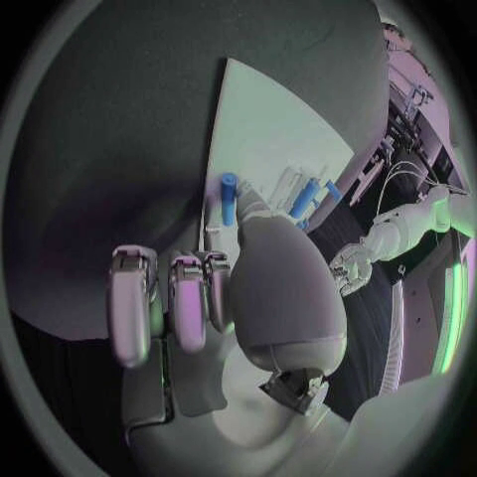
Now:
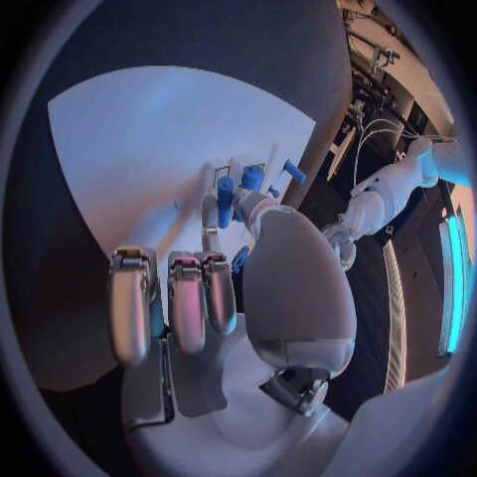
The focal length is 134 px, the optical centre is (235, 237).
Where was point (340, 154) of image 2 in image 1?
[365, 182]
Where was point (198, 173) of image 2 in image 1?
[281, 171]
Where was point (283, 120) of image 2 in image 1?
[334, 149]
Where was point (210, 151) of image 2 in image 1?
[292, 159]
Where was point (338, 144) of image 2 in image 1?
[365, 172]
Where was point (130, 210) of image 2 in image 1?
[237, 179]
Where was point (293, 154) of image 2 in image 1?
[333, 175]
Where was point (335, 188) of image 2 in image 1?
[355, 214]
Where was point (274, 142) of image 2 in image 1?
[325, 164]
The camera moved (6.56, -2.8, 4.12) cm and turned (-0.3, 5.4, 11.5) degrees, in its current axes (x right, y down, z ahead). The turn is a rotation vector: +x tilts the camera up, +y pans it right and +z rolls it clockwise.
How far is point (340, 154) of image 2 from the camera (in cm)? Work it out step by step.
Match in image 1: (365, 182)
Lens distortion: too large to triangulate
Depth ~ 103.2 cm
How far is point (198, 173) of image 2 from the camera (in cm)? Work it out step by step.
Match in image 1: (281, 171)
Lens distortion: too large to triangulate
Depth ~ 12.1 cm
